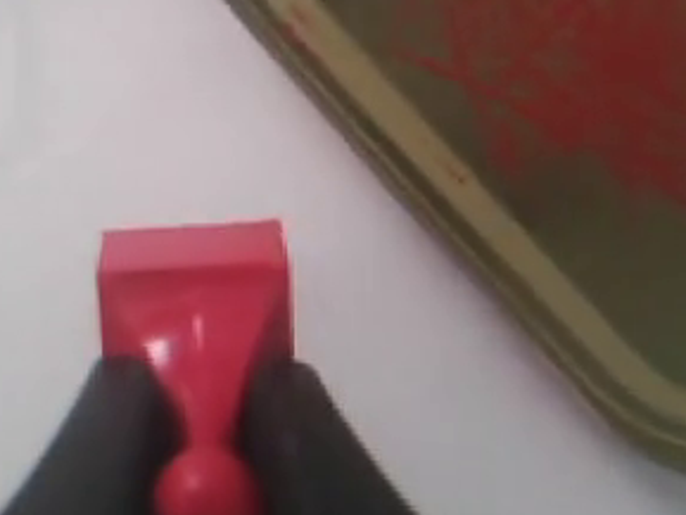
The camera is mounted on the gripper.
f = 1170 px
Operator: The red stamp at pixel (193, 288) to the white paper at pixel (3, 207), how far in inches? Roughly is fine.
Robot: About 3 inches.
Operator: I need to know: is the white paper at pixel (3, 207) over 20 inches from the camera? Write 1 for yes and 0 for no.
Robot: 0
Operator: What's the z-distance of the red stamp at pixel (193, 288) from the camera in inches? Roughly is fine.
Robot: Maybe 4 inches.
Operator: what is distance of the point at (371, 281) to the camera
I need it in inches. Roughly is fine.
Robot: 7 inches or so.
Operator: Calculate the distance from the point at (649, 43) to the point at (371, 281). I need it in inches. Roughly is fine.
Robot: Looks like 2 inches.
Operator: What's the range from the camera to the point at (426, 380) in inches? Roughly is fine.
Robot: Around 8 inches.
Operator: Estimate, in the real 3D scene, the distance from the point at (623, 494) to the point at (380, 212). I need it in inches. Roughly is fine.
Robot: It's about 2 inches.
